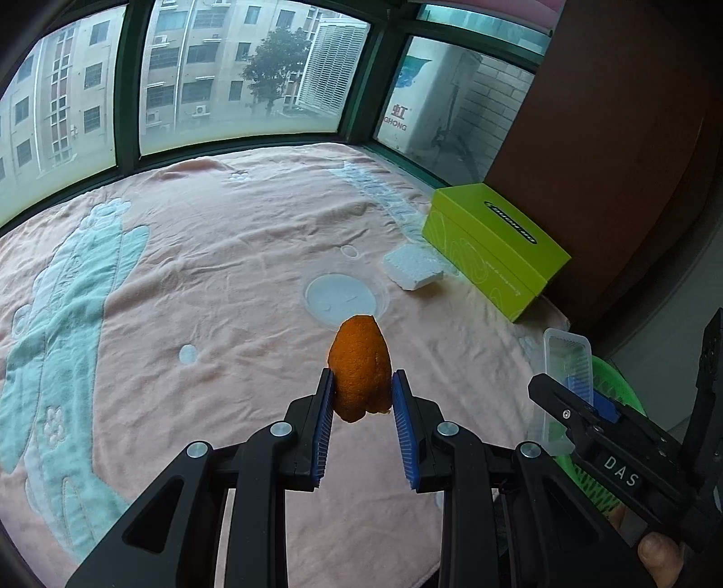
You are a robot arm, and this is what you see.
Need the farther of the point at (399, 161) and the point at (237, 305) from the camera.
point at (399, 161)

From this vantage point, how far off is the point at (293, 202)? In centimetres, please.
40.7

I'd like the distance from the camera to the point at (233, 360). In centimetres, please.
21.8

